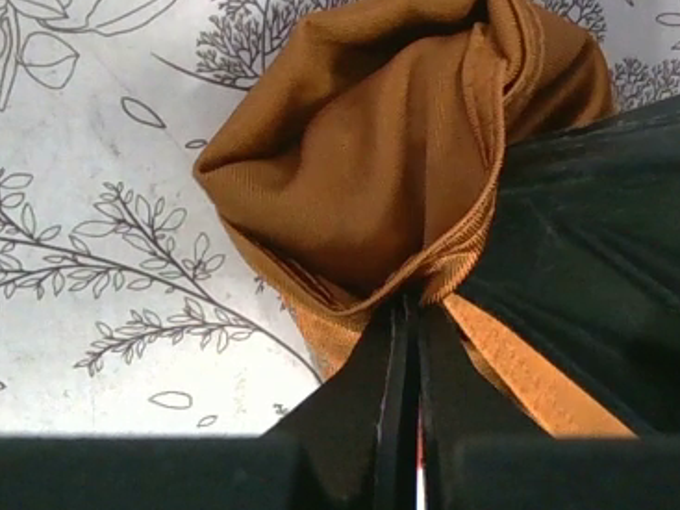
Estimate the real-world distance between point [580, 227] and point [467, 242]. 0.020 metres
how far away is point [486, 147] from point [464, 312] 0.033 metres
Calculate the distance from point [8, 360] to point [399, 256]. 0.076 metres
